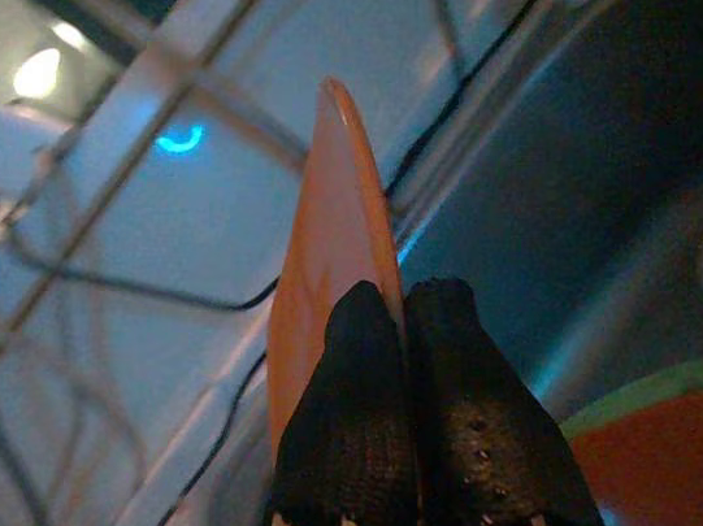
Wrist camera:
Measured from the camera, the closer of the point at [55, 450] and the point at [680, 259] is the point at [680, 259].
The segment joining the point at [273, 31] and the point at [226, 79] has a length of 0.055 m.
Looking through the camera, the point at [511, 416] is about 0.064 m away.
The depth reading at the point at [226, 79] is 0.426 m.
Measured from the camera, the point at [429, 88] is 0.475 m away.
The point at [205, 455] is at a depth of 0.463 m.
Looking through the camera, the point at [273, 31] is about 0.431 m away.
